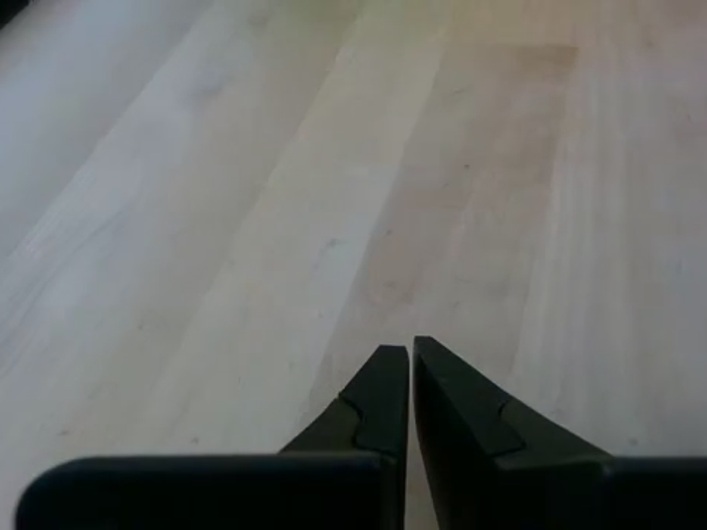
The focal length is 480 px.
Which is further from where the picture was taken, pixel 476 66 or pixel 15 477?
pixel 476 66

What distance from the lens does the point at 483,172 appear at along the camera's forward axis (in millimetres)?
141

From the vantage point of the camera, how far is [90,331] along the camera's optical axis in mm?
148

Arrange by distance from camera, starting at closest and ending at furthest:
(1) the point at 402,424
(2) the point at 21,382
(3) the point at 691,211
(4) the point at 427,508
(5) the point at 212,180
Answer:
(1) the point at 402,424 → (4) the point at 427,508 → (3) the point at 691,211 → (2) the point at 21,382 → (5) the point at 212,180

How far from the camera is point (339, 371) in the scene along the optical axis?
11.9cm

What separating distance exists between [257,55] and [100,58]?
98 millimetres

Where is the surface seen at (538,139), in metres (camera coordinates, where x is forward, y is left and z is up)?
(0.143, -0.056, 0.038)

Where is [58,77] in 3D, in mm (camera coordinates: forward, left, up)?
(250, 154, 98)

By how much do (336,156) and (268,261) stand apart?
4.4 cm

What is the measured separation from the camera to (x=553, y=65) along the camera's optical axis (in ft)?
0.519

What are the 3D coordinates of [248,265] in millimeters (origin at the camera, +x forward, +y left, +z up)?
(145, 32, 0)

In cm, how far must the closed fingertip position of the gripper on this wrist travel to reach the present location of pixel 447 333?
1.4

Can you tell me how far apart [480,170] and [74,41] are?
0.251m

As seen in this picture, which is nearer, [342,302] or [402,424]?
[402,424]

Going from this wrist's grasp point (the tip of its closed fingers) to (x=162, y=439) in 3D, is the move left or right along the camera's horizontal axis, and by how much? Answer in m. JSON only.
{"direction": "left", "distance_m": 0.060}

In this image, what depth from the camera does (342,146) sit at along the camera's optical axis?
163 mm

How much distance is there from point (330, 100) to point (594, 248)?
0.355 feet

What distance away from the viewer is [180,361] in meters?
0.133

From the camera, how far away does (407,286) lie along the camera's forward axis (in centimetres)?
12.7

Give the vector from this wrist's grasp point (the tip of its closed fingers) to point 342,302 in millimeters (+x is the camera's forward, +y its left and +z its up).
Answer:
(20, 15, 10)

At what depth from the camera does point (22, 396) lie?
0.141 meters

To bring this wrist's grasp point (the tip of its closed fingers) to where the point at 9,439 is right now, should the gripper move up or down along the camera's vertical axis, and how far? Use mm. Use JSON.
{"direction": "down", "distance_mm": 29}

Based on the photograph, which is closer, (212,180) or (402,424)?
(402,424)

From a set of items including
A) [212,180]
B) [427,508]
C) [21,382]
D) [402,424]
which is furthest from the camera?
[212,180]

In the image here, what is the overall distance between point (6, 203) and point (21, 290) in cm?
5.4

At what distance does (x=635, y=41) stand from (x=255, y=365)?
157mm

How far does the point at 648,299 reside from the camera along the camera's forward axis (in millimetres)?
107
